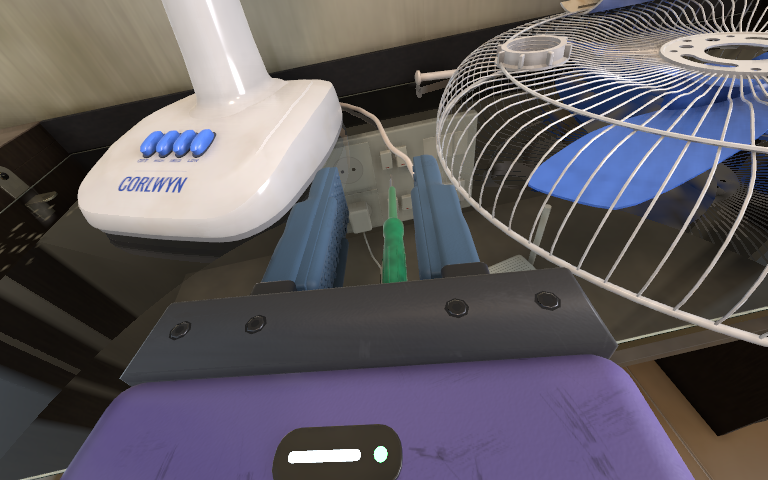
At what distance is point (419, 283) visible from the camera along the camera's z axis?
0.223ft

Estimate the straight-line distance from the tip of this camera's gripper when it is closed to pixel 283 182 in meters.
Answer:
0.117

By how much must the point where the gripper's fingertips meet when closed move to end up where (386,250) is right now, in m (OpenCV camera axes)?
(0.004, 0.033, 0.039)

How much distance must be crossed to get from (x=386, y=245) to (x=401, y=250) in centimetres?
1.1

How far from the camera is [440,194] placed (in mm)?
111

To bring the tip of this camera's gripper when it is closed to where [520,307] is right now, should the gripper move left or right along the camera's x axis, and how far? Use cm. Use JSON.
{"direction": "right", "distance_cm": 2.9}

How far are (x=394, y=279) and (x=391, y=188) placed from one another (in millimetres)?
95

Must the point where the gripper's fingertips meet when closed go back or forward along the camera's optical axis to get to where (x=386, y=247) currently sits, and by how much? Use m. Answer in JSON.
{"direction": "forward", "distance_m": 0.041}

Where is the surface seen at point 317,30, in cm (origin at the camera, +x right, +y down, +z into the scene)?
(-8.5, -26.6, 38.4)

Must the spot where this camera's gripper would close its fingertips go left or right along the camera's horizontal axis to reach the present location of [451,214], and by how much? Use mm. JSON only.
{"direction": "right", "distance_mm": 25}

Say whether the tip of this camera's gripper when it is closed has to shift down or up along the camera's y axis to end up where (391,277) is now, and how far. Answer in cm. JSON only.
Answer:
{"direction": "down", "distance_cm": 4.8}

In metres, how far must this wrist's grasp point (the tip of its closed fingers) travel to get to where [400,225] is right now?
0.059

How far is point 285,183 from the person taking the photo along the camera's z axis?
0.239 meters

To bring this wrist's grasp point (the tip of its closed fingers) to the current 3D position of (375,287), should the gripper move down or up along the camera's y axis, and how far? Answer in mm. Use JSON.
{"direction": "down", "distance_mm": 38}

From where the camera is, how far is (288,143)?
24.4cm

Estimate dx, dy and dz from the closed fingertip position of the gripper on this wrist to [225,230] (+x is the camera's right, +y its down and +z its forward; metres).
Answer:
(-0.114, 0.020, 0.071)

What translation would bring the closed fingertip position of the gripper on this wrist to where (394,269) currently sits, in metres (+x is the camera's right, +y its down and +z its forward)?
(0.009, 0.044, 0.025)

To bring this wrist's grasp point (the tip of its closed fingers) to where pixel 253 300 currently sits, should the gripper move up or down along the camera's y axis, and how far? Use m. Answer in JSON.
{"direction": "down", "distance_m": 0.041}

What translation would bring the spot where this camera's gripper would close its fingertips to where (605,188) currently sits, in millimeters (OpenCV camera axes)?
(143, -6, 40)
